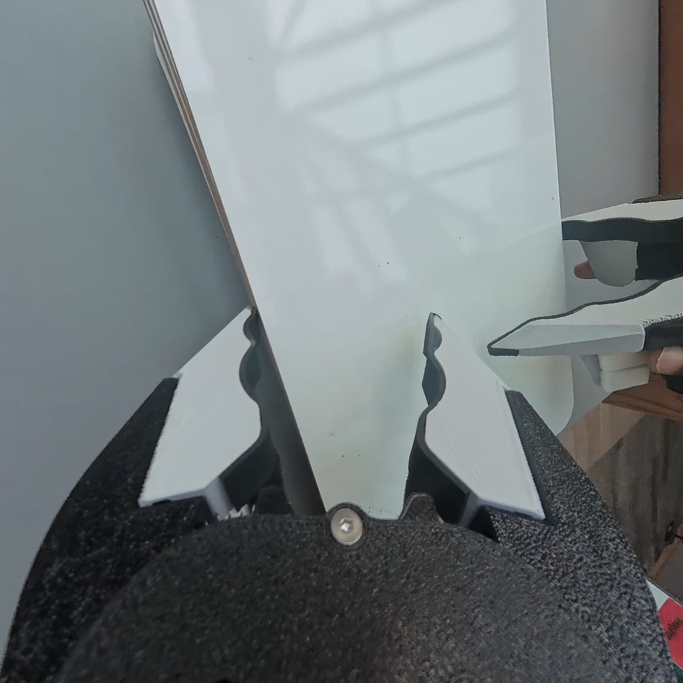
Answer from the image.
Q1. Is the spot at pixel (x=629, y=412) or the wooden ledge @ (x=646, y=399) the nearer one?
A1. wooden ledge @ (x=646, y=399)

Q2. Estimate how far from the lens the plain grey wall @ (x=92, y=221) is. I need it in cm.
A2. 12.5

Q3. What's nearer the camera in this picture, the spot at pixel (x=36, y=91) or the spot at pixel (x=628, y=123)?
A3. spot at pixel (x=36, y=91)

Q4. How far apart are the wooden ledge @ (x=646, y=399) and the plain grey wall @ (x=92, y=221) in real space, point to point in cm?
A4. 97.8

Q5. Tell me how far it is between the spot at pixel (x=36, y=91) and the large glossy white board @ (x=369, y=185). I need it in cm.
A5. 13.9

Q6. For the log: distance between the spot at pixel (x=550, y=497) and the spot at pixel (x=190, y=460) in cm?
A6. 8.0

